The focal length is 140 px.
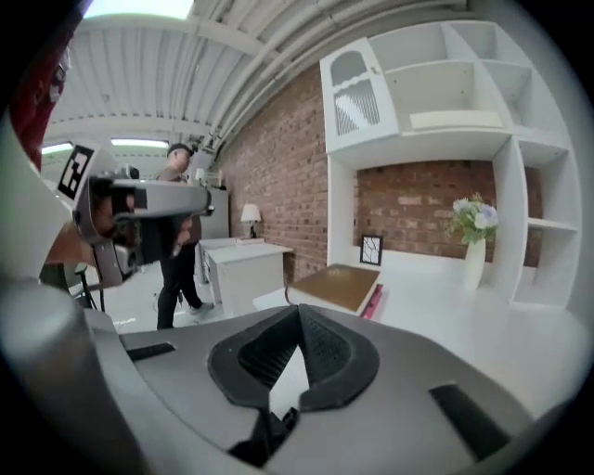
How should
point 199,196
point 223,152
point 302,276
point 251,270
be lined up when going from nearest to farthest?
point 199,196
point 251,270
point 302,276
point 223,152

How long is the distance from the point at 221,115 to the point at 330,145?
205.4cm

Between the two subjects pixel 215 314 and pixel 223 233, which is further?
pixel 223 233

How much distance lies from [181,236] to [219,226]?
2.253m

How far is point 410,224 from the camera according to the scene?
607 mm

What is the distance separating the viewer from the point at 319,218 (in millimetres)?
1022

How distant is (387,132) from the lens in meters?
0.370

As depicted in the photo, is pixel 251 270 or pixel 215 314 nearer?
pixel 251 270

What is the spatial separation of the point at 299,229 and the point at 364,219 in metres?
0.551

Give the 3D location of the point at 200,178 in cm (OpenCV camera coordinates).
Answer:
(-165.4, -98.1, 198.8)

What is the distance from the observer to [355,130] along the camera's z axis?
0.454 meters

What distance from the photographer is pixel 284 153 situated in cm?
122.8

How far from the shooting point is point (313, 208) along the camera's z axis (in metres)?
1.052

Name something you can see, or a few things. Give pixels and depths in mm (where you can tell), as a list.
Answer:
- white desk (243,265): 921 mm
- brown book (339,287): 298 mm
- person (175,277)

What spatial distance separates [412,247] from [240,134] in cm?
269.5

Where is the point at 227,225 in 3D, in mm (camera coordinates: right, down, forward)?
(-1188, -180, 2193)

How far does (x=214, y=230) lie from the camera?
80.59 inches

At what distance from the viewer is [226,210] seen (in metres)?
2.144
